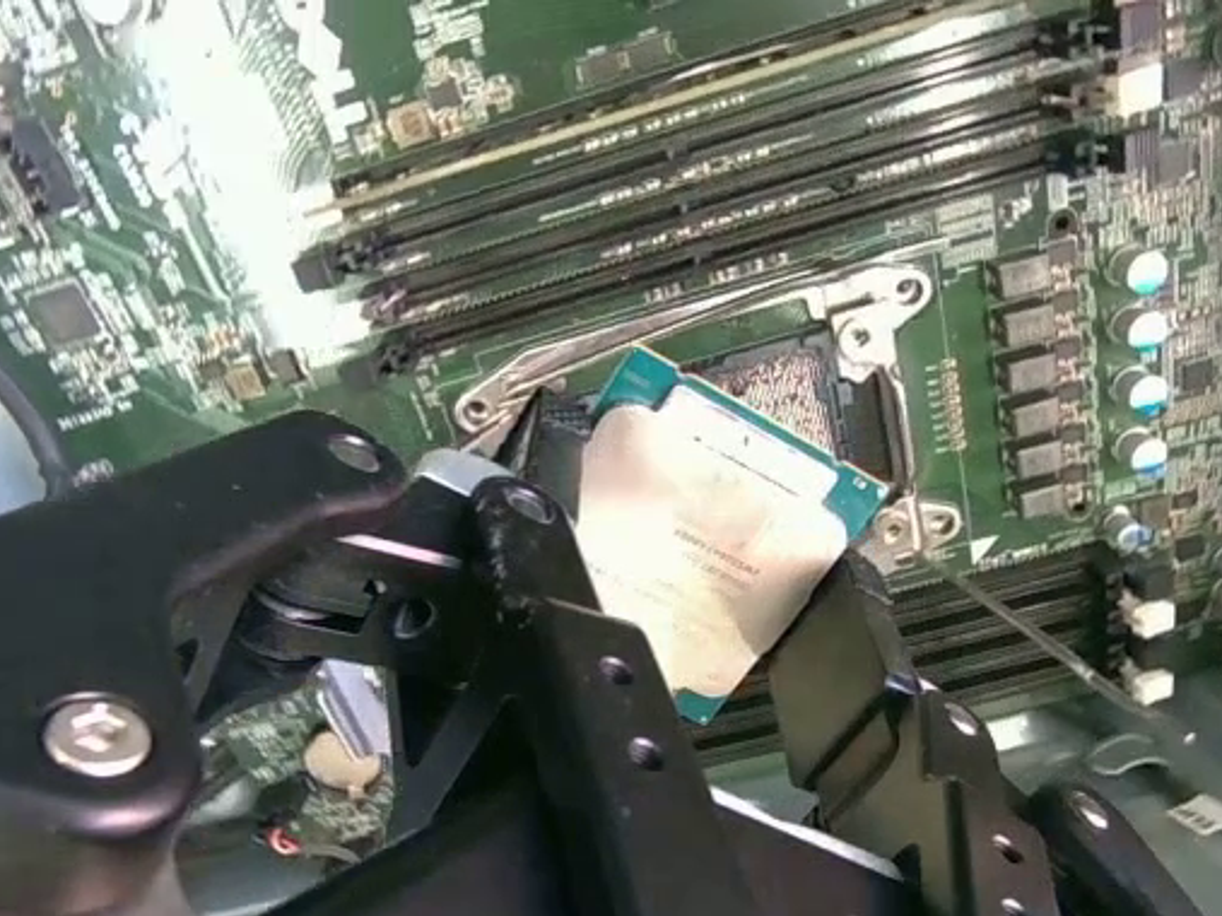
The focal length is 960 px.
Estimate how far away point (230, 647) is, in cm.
9.9
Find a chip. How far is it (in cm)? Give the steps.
Position in the image: (63, 314)
Edge pixels: (53, 288), (75, 344)
Span in the image = sqrt((75 - 53)^2 + (344 - 288)^2) = 60 px
Physical span: about 1.2 cm
Depth = focal length * physical span / span in the image = 960 * 1.2 / 60 = 19.2 cm
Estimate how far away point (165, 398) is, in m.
0.207
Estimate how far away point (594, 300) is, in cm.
19.5
